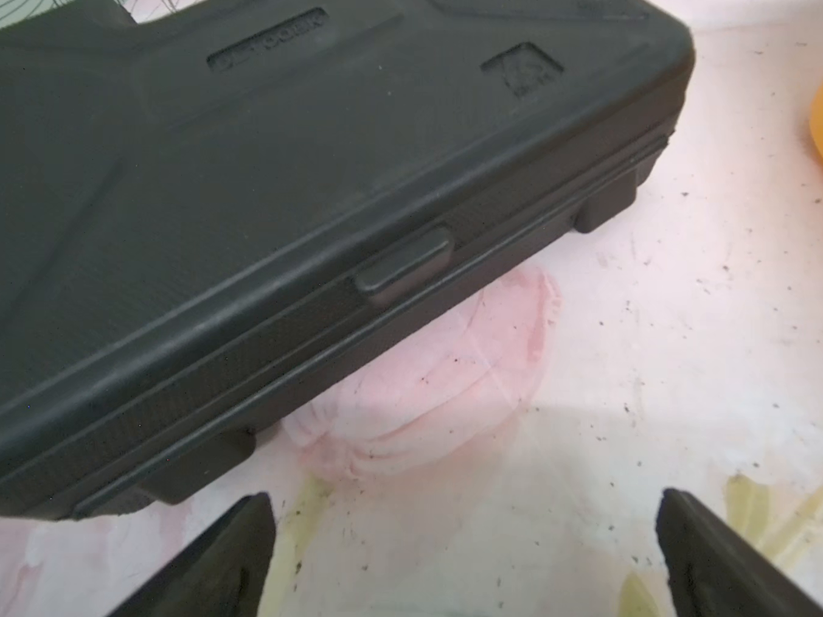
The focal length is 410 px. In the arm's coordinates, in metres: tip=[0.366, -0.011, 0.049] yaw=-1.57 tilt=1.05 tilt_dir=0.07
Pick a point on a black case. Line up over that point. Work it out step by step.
Black case: at (227, 187)
Going straight down, the gripper lands at: (478, 530)
Gap right in the picture ≈ -0.060 m
Gap up in the picture ≈ 0.070 m
Picture right, in the arm's axes = (cos(yaw), sin(yaw)) = (cos(-1.57), sin(-1.57)) = (0.001, -1.000)
Picture up, in the arm's axes = (-sin(yaw), cos(yaw)) = (1.000, 0.001)
Move = gap right × picture right + gap up × picture up = -0.060 × (0.001, -1.000) + 0.070 × (1.000, 0.001) = (0.070, 0.060) m
New position = tip + move = (0.366, -0.011) + (0.070, 0.060) = (0.436, 0.049) m
Distance to move = √(0.070² + 0.060²) = 0.092 m
Already lined up (within 0.02 m)? 0.092 ≥ 0.02, so no
